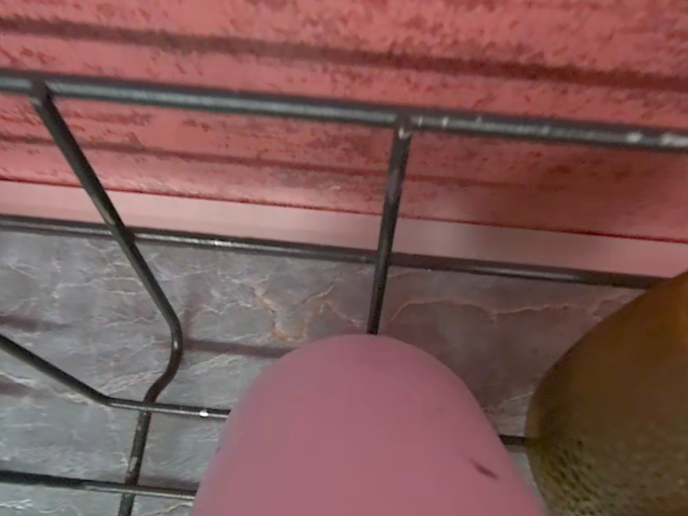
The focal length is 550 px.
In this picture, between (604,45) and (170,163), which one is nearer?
(604,45)

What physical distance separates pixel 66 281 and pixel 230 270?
65 millimetres

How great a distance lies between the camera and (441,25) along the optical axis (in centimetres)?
15.1

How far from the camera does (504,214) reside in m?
0.229

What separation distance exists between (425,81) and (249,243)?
0.321 ft

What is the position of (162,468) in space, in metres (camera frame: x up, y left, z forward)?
(-0.072, 0.066, 0.199)

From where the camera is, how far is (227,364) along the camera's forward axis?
0.212m

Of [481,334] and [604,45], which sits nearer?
[604,45]

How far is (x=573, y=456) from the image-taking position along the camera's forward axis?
0.157m

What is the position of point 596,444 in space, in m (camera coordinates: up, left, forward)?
(-0.048, -0.069, 0.146)

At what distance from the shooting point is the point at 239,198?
0.233 m

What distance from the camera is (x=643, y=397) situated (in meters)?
0.131

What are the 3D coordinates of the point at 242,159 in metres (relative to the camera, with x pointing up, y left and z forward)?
(0.034, 0.038, 0.211)

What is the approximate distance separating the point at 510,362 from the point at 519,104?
9.3 centimetres

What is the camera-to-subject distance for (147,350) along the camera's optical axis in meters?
0.214

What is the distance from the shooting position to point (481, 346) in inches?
8.56

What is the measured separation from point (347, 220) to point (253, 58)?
3.25 inches

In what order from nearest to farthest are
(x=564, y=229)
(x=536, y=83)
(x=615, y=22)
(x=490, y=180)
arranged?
(x=615, y=22) → (x=536, y=83) → (x=490, y=180) → (x=564, y=229)

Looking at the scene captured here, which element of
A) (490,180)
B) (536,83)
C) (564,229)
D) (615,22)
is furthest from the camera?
(564,229)

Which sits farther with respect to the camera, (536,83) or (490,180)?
(490,180)

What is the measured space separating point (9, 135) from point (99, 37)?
0.070m

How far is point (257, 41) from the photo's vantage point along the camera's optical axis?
0.162 meters

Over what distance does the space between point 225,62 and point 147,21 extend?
0.076 ft
